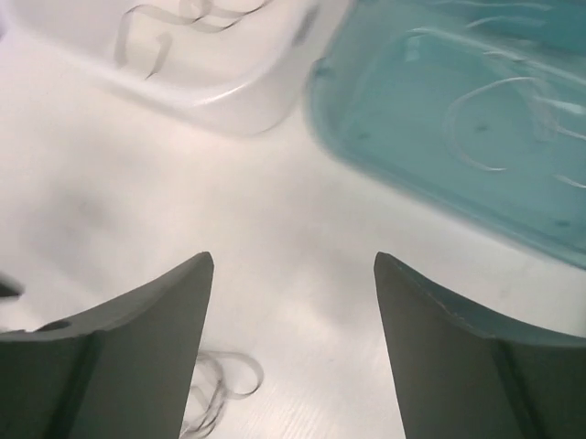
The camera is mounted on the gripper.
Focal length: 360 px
Along the viewing direction, how far away is point column 171, row 167? Tell me briefly.
=> Looking through the camera, point column 171, row 167 is about 47.1 centimetres away.
Along the viewing direction, how far away is point column 322, row 83? Tell me briefly.
=> Looking through the camera, point column 322, row 83 is about 36.5 centimetres away.
Along the viewing direction, how far away is point column 309, row 337? Tell me briefly.
=> Looking through the camera, point column 309, row 337 is about 40.3 centimetres away.
Along the viewing direction, how far away is point column 152, row 241? Tell me briefly.
=> Looking through the camera, point column 152, row 241 is about 45.7 centimetres away.
Along the viewing direction, how far away is point column 475, row 51? Tell me briefly.
=> Looking through the camera, point column 475, row 51 is about 42.8 centimetres away.
Along the viewing direction, how far away is point column 81, row 196? Tell me briefly.
=> Looking through the camera, point column 81, row 196 is about 48.7 centimetres away.
Along the viewing direction, how far away is point column 498, row 69? Tell me briefly.
=> From where the picture was taken, point column 498, row 69 is about 41.9 centimetres away.
